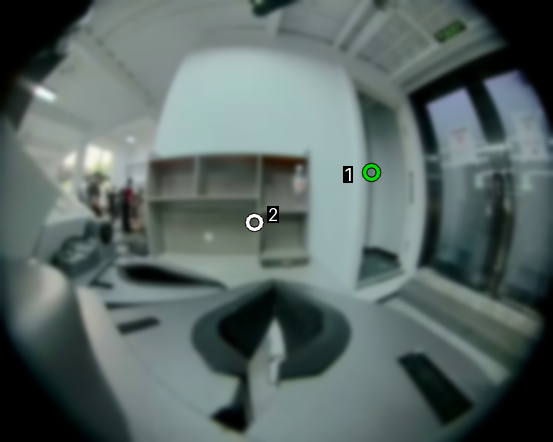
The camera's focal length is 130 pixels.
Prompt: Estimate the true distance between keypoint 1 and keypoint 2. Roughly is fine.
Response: 206 cm

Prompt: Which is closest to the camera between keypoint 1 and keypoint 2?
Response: Keypoint 2

